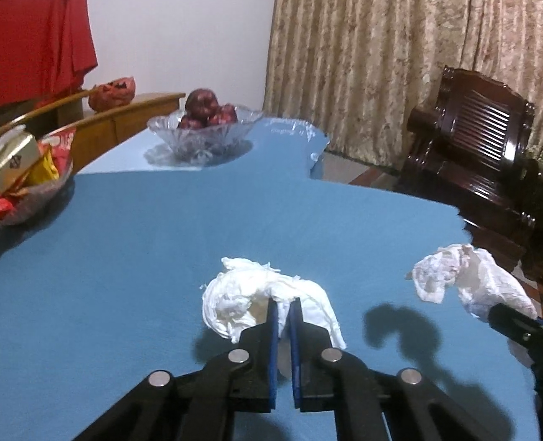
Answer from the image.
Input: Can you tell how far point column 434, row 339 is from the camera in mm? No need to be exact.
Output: 195 millimetres.
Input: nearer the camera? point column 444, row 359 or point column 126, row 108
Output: Point column 444, row 359.
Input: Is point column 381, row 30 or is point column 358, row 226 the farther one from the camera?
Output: Point column 381, row 30.
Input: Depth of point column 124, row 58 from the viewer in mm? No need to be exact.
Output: 1119 millimetres.
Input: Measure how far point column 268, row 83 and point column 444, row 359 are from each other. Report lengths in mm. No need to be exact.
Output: 2540 millimetres.
